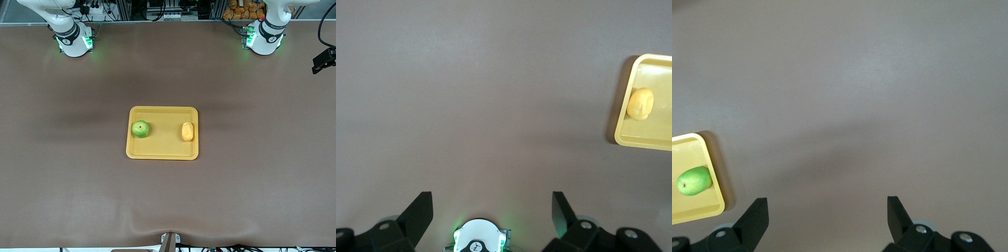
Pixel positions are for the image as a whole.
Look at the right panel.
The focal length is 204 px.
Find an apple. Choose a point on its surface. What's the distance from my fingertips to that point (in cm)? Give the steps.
Where the fingertips would meet: pixel (827, 200), depth ≈ 16.4 cm
Apple: pixel (695, 181), depth ≈ 57.2 cm
Forward = object depth - fingertip depth = 57.2 - 16.4 = 40.8 cm
Right of the fingertips ≈ -40.5 cm
Down from the fingertips ≈ 9.5 cm
Total distance = sqrt(forward^2 + right^2 + down^2) = sqrt(40.8^2 + (-40.5)^2 + 9.5^2) = 58.3 cm
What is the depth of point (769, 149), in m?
0.611
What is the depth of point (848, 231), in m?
0.636
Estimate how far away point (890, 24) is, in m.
0.541
